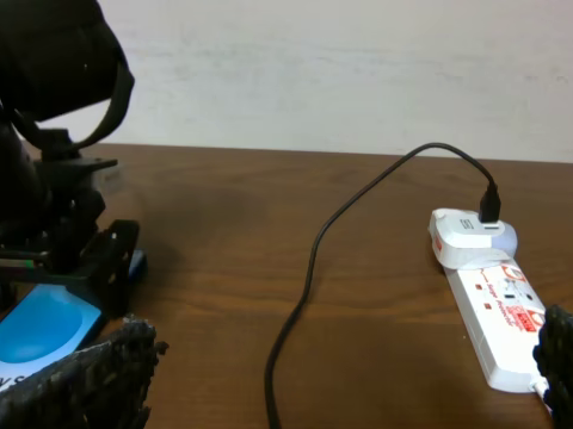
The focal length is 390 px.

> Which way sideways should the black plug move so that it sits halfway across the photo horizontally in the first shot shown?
left
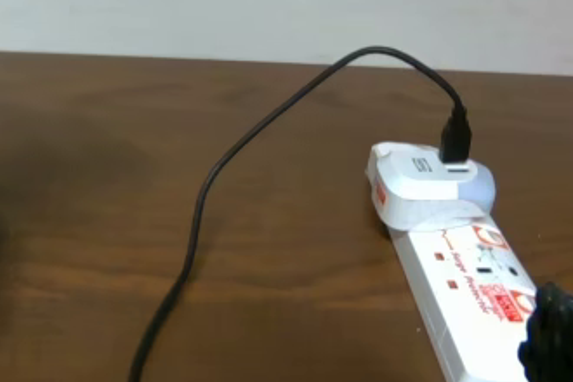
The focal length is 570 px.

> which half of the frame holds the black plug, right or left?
right
